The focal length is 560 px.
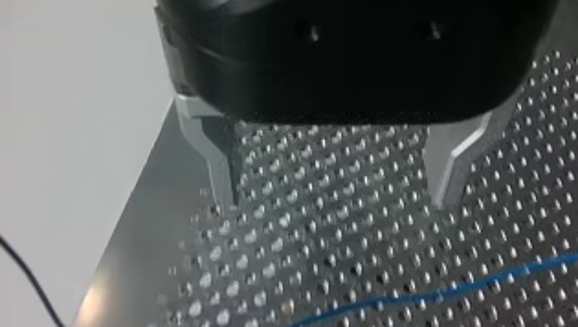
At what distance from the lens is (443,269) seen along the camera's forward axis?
1.346 ft

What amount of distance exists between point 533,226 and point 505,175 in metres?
0.045

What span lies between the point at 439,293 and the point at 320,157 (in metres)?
0.134

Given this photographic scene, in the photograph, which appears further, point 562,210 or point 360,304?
point 562,210

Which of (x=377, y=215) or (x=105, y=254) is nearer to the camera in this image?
(x=105, y=254)

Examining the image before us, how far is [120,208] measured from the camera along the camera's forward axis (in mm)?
415

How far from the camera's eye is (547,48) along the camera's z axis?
0.510 meters

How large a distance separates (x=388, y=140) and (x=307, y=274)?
131 millimetres

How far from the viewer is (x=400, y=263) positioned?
40.7 centimetres

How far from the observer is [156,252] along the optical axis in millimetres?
391

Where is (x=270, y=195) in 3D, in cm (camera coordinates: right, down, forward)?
(-1.4, 2.4, 41.9)

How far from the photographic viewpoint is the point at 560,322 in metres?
0.400

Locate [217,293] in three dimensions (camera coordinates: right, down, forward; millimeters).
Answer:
(-49, 89, 384)

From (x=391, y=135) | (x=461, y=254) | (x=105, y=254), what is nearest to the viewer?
(x=105, y=254)

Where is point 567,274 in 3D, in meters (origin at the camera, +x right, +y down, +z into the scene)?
(0.209, 0.083, 0.417)

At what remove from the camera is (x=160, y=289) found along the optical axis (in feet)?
1.248

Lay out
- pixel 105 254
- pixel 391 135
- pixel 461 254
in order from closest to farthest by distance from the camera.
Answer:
pixel 105 254 → pixel 461 254 → pixel 391 135

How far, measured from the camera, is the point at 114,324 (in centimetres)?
36.8

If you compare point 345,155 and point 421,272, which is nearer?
point 421,272

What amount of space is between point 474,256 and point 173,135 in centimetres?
24.7

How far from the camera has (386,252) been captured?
0.412 metres

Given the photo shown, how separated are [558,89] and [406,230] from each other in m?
0.202

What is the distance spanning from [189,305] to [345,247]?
118mm
